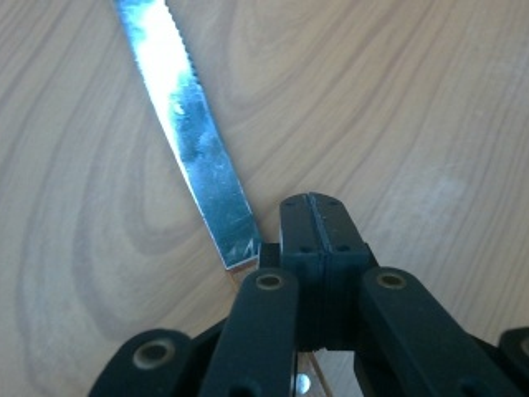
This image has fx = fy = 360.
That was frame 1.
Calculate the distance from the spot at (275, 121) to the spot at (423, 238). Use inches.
~2.5 in
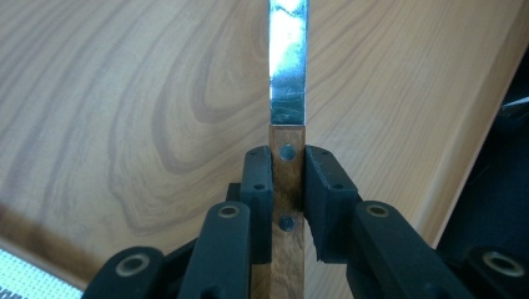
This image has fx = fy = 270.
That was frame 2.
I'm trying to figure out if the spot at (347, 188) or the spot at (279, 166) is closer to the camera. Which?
the spot at (347, 188)
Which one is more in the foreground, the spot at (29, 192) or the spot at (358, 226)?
the spot at (358, 226)
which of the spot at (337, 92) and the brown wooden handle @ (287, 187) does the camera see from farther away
the spot at (337, 92)
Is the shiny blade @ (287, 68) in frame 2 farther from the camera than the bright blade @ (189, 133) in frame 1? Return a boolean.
false
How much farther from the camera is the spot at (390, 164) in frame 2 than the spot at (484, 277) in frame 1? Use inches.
1.7 in
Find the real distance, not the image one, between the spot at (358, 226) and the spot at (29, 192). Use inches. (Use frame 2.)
~4.7 in
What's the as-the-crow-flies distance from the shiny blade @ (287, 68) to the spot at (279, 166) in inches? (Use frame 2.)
~1.3 in
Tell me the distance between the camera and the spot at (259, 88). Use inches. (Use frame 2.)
~5.3 in
